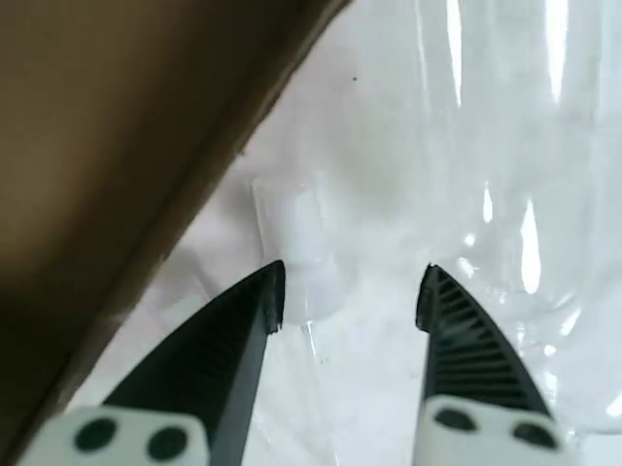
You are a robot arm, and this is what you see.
closer one? pixel (262, 40) / pixel (492, 245)
pixel (262, 40)
closer one? pixel (307, 403) / pixel (17, 89)
pixel (17, 89)
depth of pixel (561, 97)
5.5 inches
Estimate depth: pixel (500, 248).
6.0 inches
Depth to pixel (590, 17), please.
5.2 inches
How far apart, point to point, are pixel (561, 97) and pixel (500, 248)?
2.0 inches
Q: distance between pixel (17, 89) and pixel (262, 40)?
2.7 inches
what is distance between pixel (492, 245) and pixel (590, 17)
3.0 inches
